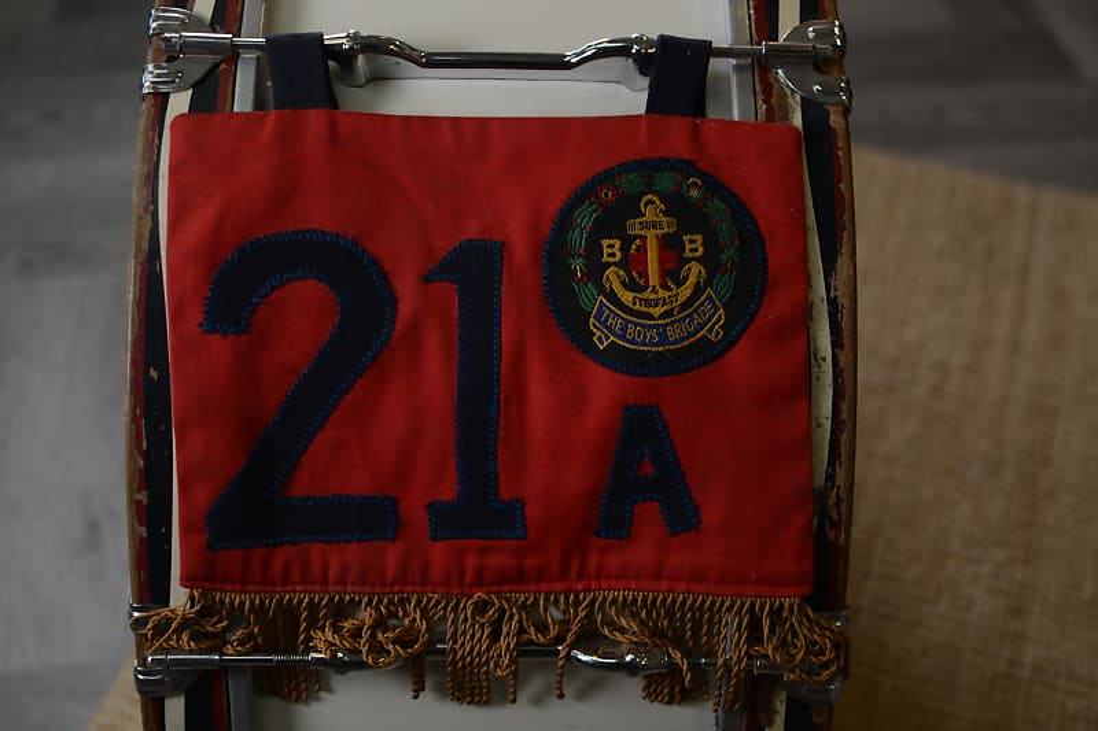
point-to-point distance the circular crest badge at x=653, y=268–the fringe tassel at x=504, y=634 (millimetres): 163
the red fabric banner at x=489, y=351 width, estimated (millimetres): 261
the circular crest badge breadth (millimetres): 90
